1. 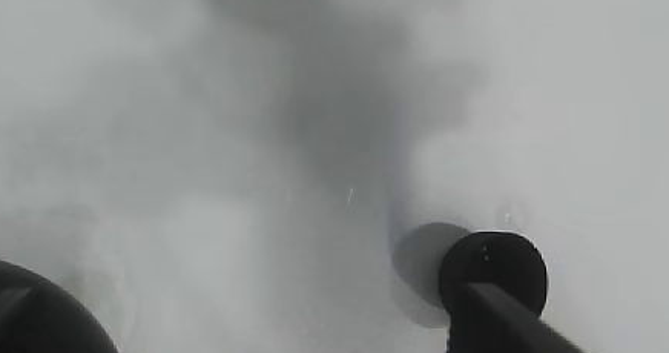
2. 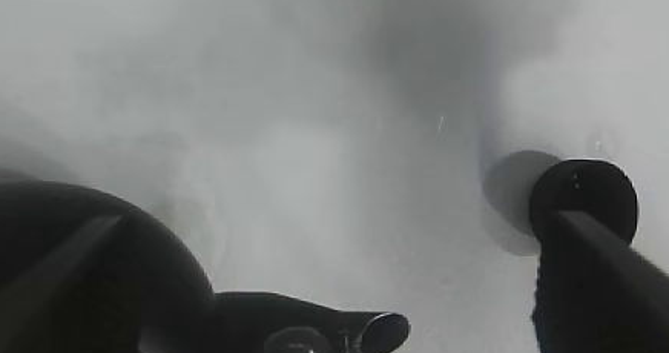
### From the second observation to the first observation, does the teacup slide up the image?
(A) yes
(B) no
B

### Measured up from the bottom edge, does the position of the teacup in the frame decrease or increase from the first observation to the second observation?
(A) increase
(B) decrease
A

